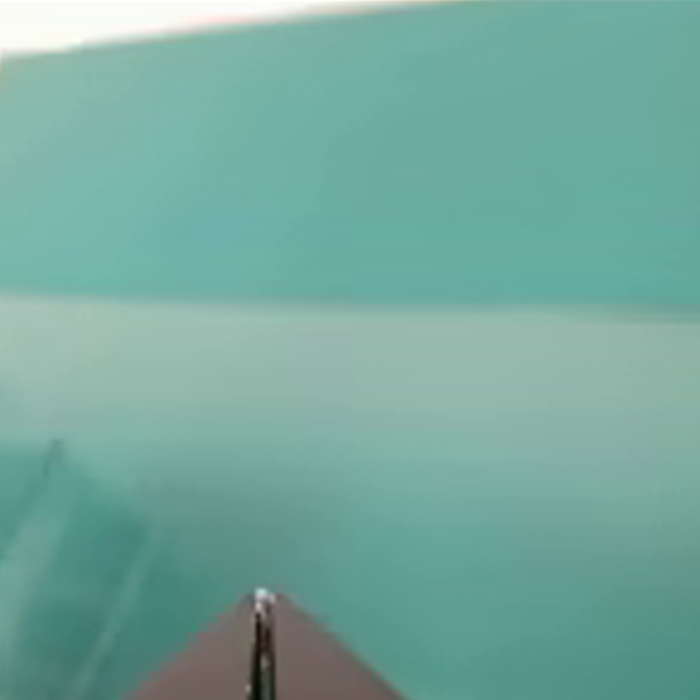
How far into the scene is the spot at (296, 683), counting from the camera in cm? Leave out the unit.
12.9
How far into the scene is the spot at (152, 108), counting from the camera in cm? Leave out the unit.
98.8
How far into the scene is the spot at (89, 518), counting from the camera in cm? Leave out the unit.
72.5
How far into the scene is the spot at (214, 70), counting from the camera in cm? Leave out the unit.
99.0
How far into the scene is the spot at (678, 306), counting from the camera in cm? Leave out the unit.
67.5
